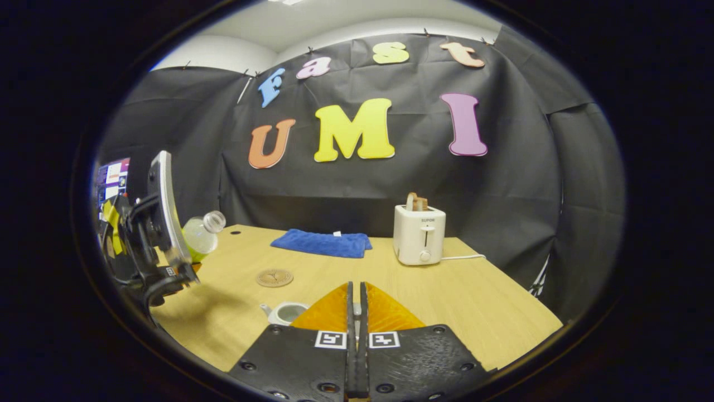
Please tell me the depth of the surface at 293,261 as seen from the camera.
A. 52 cm
B. 29 cm
-> A
between the surface at 463,111 and the surface at 251,206 which is further from camera
A. the surface at 463,111
B. the surface at 251,206
-> B
depth check: the surface at 353,280 vs the surface at 299,332, which is farther
A. the surface at 353,280
B. the surface at 299,332
-> A
Could you check if the surface at 348,119 is closer to the camera than 41 cm?
A. No
B. Yes
-> A
The surface at 463,111 and the surface at 358,113: distance?
A. 130 cm
B. 77 cm
C. 46 cm
D. 219 cm
-> C
